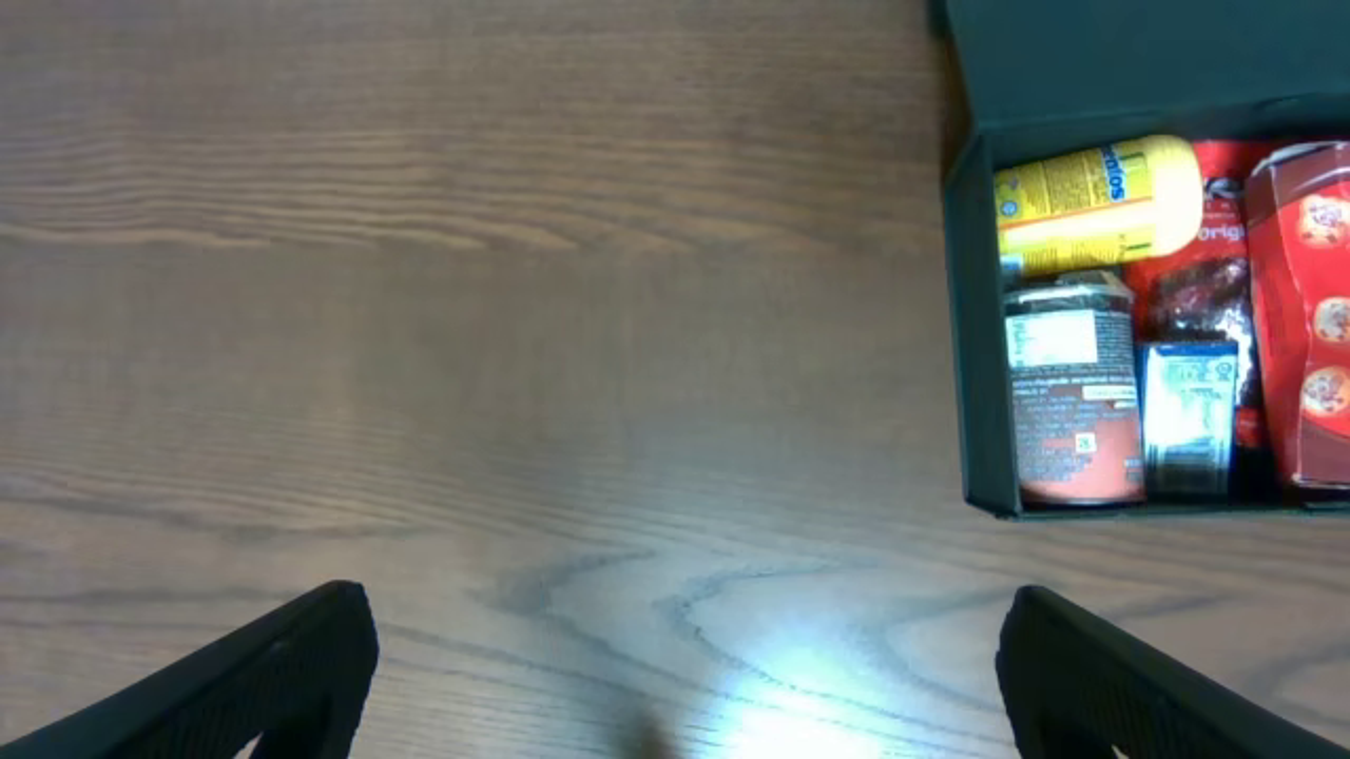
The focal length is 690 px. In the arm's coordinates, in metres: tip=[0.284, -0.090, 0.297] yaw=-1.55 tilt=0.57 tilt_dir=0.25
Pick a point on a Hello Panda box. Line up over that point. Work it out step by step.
Hello Panda box: pixel (1300, 178)
Where the gripper would land: (752, 486)
Error right in the image ≈ 0.235 m
Error up in the image ≈ 0.139 m
Image right, in the arm's axes = (cos(yaw), sin(yaw)) = (cos(-1.55), sin(-1.55)) = (0.021, -1.000)
Image up, in the arm's axes = (-sin(yaw), cos(yaw)) = (1.000, 0.021)
Move = error right · image right + error up · image up = 0.235 · (0.021, -1.000) + 0.139 · (1.000, 0.021) = (0.144, -0.232) m
Goal = tip + move = (0.284, -0.090) + (0.144, -0.232) = (0.428, -0.322) m
Distance to move = √(0.144² + (-0.232)²) = 0.273 m
Lined up before the move (within 0.02 m)? 0.273 ≥ 0.02, so no
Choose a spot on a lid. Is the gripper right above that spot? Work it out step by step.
Lid: pixel (1062, 55)
Where the gripper would land: (752, 486)
Error right in the image ≈ 0.149 m
Error up in the image ≈ 0.209 m
Image right, in the arm's axes = (cos(yaw), sin(yaw)) = (cos(-1.55), sin(-1.55)) = (0.021, -1.000)
Image up, in the arm's axes = (-sin(yaw), cos(yaw)) = (1.000, 0.021)
Move = error right · image right + error up · image up = 0.149 · (0.021, -1.000) + 0.209 · (1.000, 0.021) = (0.212, -0.145) m
Goal = tip + move = (0.284, -0.090) + (0.212, -0.145) = (0.496, -0.235) m
Distance to move = √(0.212² + (-0.145)²) = 0.257 m
Lined up (within 0.02 m)? 0.257 ≥ 0.02, so no
